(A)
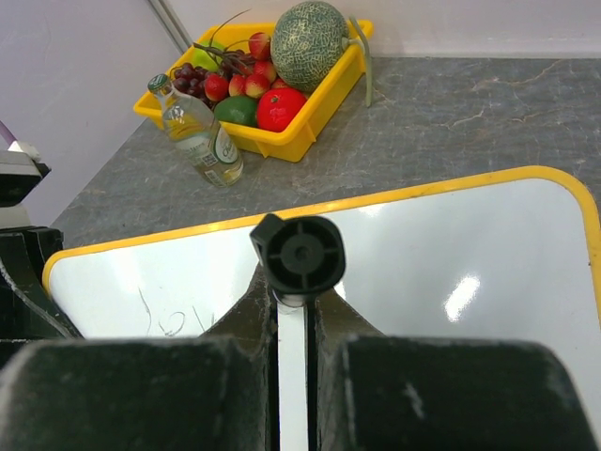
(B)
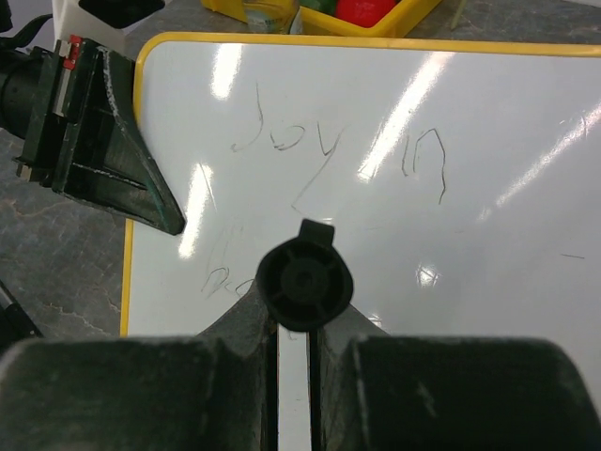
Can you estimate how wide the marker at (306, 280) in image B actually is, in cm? My estimate is 2 cm.
